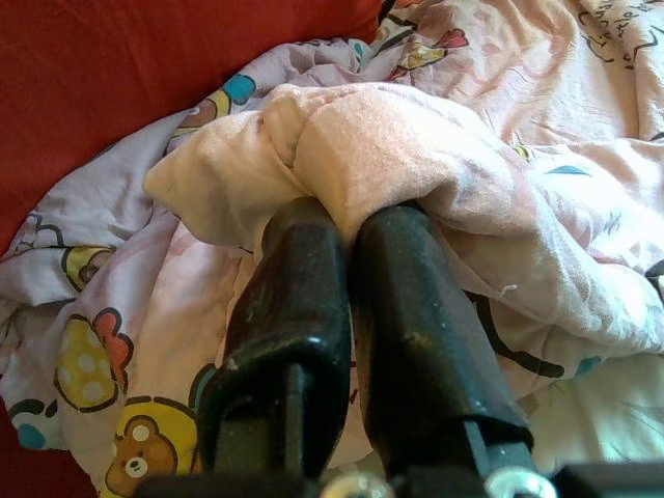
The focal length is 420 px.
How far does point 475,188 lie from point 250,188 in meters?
0.051

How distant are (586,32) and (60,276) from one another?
62.2cm

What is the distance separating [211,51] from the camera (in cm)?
39.4

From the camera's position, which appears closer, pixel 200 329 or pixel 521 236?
pixel 521 236

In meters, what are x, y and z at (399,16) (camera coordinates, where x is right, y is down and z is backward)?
(0.116, -0.373, -0.670)

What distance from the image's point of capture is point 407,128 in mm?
85

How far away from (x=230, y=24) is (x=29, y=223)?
0.826ft

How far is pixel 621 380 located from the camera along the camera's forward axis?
29.3 cm

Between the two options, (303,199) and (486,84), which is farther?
(486,84)

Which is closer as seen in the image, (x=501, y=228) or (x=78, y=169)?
(x=501, y=228)

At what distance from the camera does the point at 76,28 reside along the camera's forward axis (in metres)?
0.275

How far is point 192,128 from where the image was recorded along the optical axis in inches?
15.34

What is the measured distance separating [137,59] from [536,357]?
37.8 centimetres

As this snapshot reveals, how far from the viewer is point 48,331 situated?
345 millimetres

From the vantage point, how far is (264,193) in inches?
3.83

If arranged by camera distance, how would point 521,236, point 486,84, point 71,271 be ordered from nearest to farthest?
point 521,236 → point 71,271 → point 486,84

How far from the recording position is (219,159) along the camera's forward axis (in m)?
0.103

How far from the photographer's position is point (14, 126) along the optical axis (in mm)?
293

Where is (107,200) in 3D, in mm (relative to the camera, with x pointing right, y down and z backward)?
(-193, -38, -359)

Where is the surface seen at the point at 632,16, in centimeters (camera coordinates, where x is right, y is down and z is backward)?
(34.7, -26.1, -46.9)

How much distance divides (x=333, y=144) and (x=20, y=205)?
37.0 centimetres

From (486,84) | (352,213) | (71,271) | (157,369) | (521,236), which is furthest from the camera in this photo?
(486,84)
